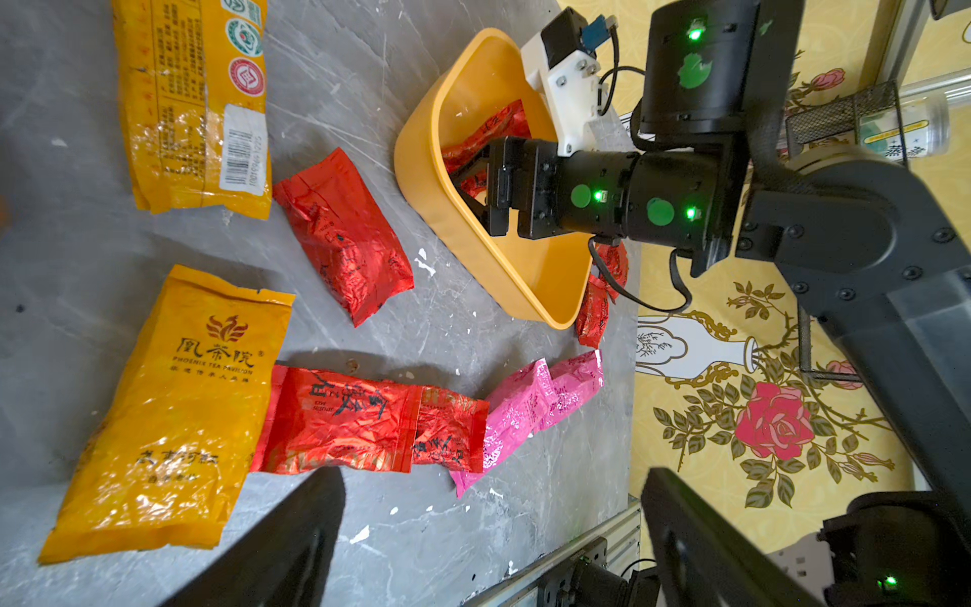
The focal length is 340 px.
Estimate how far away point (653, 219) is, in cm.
21.1
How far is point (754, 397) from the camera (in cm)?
64.6
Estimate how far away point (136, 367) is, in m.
0.14
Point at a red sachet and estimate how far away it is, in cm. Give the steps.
Pixel: (345, 234)
Edge pixels: (310, 259), (383, 216)
Size in pixels = √((383 - 310)² + (259 - 216)²) = 85 px
Real size ≈ 5.2 cm
Distance = focal length · real size / size in pixels = 340 · 5.2 / 85 = 20.8 cm
